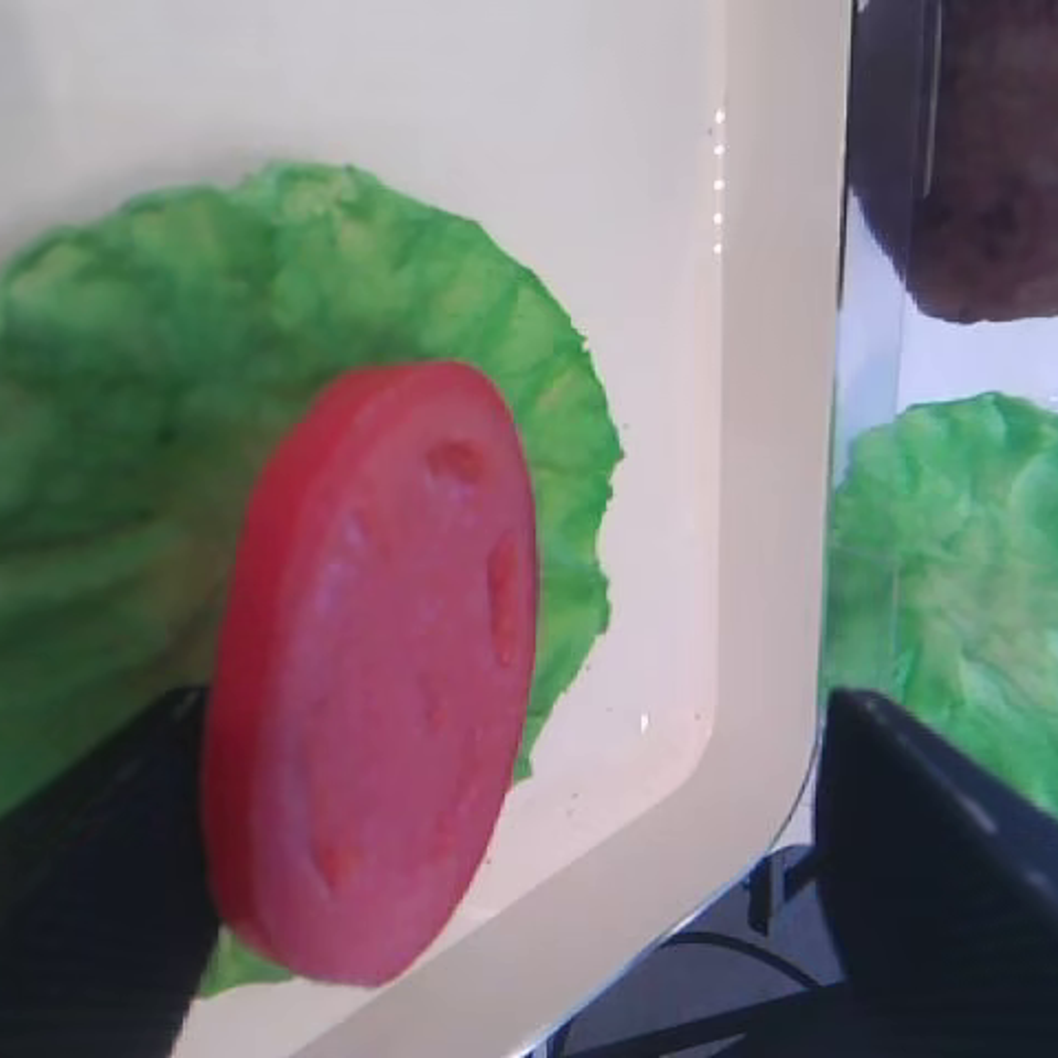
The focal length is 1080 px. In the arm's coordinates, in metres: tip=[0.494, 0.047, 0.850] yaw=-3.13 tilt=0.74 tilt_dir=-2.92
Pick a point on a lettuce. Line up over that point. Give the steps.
Lettuce: at (102, 508)
Spot straight below the gripper: (449, 691)
Offset right in the picture ≈ -0.027 m
Offset up in the picture ≈ 0.021 m
Picture right, in the arm's axes = (cos(yaw), sin(yaw)) = (cos(-3.13), sin(-3.13)) = (-1.000, -0.012)
Picture up, in the arm's axes = (-sin(yaw), cos(yaw)) = (0.012, -1.000)
Move = offset right × picture right + offset up × picture up = -0.027 × (-1.000, -0.012) + 0.021 × (0.012, -1.000) = (0.027, -0.021) m
Target = tip + move = (0.494, 0.047) + (0.027, -0.021) = (0.521, 0.026) m
Length of the move = √(0.027² + (-0.021)²) = 0.034 m
Lined up before the move (within 0.02 m)? 0.034 ≥ 0.02, so no
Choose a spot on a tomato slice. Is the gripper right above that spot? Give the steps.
Tomato slice: at (375, 664)
Spot straight below the gripper: (449, 691)
Offset right in the picture ≈ -0.014 m
Offset up in the picture ≈ 0.009 m
Picture right, in the arm's axes = (cos(yaw), sin(yaw)) = (cos(-3.13), sin(-3.13)) = (-1.000, -0.012)
Picture up, in the arm's axes = (-sin(yaw), cos(yaw)) = (0.012, -1.000)
Move = offset right × picture right + offset up × picture up = -0.014 × (-1.000, -0.012) + 0.009 × (0.012, -1.000) = (0.014, -0.009) m
Target = tip + move = (0.494, 0.047) + (0.014, -0.009) = (0.508, 0.038) m
Length of the move = √(0.014² + (-0.009)²) = 0.017 m
Lined up (within 0.02 m)? 0.017 < 0.02, so yes
